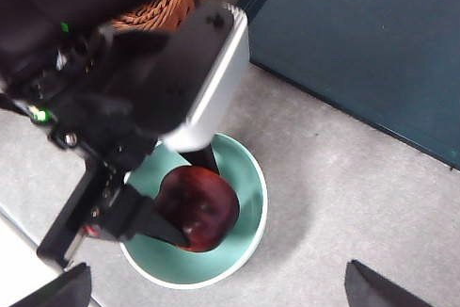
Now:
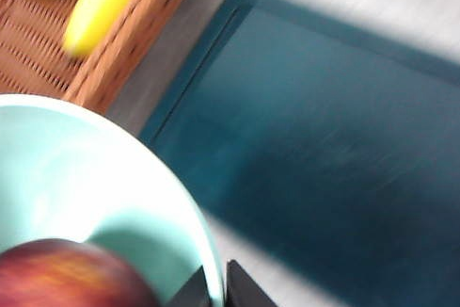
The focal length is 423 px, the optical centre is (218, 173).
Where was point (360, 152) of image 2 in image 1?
[399, 24]
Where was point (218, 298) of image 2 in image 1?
moved
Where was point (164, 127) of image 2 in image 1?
[250, 10]
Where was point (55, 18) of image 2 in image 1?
out of view
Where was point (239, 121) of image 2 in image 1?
[309, 5]
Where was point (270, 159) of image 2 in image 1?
[330, 30]
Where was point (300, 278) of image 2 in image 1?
[347, 106]
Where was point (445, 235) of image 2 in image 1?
[455, 77]
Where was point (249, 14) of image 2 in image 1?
out of view
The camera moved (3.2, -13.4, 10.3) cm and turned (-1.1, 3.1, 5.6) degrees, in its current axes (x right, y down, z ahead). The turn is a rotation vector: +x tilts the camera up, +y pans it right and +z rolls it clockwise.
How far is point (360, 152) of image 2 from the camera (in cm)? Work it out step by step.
In image 1: (399, 24)
Lens distortion: small
Corrected for the turn = (399, 24) rotated by (1.1, -3.1, -5.6) degrees = (358, 2)
Parallax in y = 2 - 152 = -150 px
Pixels from centre = 2 - 173 = -171 px
Depth = (focal length * move down - pixels from centre * move ahead) / parallax = (423 * (-13.4) - (-171) * 10.3) / (-150) = (-5668.2 - (-1761.3)) / (-150) = -3906.9 / (-150) = 26.0 cm
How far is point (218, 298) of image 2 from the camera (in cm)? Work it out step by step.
In image 1: it moved, so can't triangulate
Depth ~ 9.8 cm
